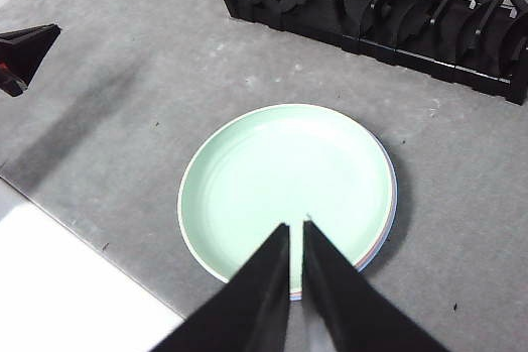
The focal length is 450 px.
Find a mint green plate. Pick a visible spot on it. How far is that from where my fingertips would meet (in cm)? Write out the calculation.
Where the fingertips would meet: pixel (297, 237), depth: about 12.3 cm
Mint green plate: pixel (289, 164), depth: about 47.3 cm
Ahead = object depth - fingertip depth = 47.3 - 12.3 = 35.0 cm
Right of the fingertips: about -0.6 cm
Down from the fingertips: about 0.8 cm
Straight-line distance = sqrt(ahead^2 + right^2 + down^2) = sqrt(35.0^2 + (-0.6)^2 + 0.8^2) = 35.0 cm
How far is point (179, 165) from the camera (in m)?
0.518
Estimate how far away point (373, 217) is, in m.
0.412
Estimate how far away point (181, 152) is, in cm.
52.8
